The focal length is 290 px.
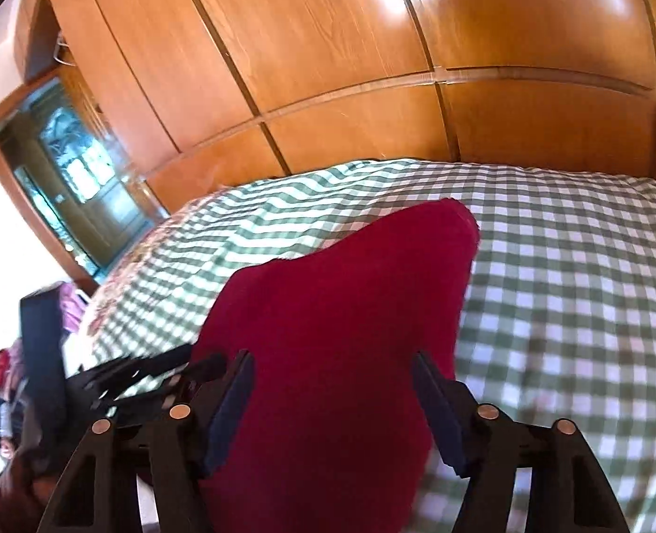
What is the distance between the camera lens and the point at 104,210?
7.816 ft

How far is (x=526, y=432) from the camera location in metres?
0.061

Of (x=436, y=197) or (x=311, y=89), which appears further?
(x=311, y=89)

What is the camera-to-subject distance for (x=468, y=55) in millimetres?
294

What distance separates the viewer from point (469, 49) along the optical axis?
28.7 cm

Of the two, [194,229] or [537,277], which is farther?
[194,229]

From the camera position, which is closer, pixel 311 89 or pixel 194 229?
pixel 311 89

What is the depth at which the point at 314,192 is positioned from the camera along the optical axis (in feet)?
1.495

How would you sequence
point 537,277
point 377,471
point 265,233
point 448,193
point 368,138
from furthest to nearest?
1. point 368,138
2. point 265,233
3. point 448,193
4. point 537,277
5. point 377,471

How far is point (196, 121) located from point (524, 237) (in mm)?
744

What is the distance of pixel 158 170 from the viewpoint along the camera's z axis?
34.30 inches

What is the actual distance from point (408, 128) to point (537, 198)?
0.260 meters

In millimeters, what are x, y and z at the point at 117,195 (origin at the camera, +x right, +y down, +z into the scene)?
(-2284, -799, 2469)

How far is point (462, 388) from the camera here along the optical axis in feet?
0.269

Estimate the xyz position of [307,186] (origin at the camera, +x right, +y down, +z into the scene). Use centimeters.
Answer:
(-3.3, -13.1, 45.6)

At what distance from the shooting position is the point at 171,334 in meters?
0.341

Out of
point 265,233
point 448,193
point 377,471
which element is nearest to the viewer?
point 377,471

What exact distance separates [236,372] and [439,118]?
45.9 cm

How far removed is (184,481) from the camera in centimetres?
4.6

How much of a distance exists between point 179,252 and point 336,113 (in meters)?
0.393

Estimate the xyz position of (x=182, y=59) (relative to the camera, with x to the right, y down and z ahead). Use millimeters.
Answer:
(-341, -488, 483)

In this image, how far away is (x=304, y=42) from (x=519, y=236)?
44.6cm

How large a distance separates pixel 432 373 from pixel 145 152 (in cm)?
110.0
